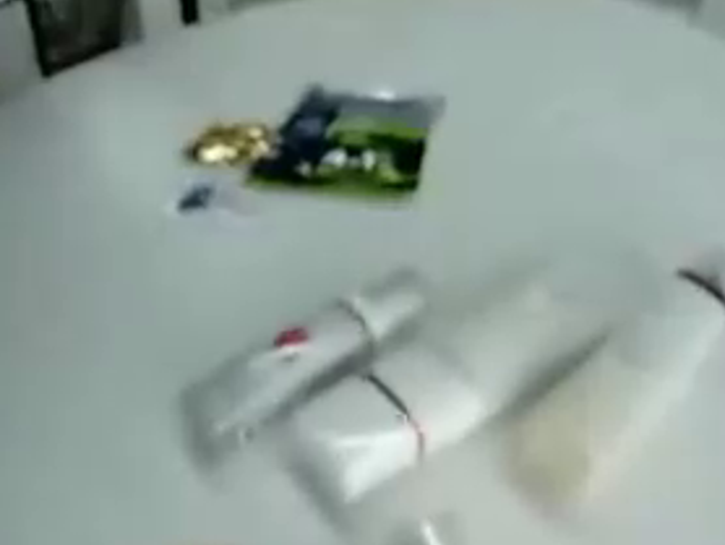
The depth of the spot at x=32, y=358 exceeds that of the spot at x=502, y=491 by 5.5 centimetres.
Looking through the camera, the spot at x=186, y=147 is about 40.7 centimetres away.
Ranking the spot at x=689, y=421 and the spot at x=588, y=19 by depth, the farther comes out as the spot at x=588, y=19.
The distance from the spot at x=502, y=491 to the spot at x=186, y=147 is 33.6 centimetres.
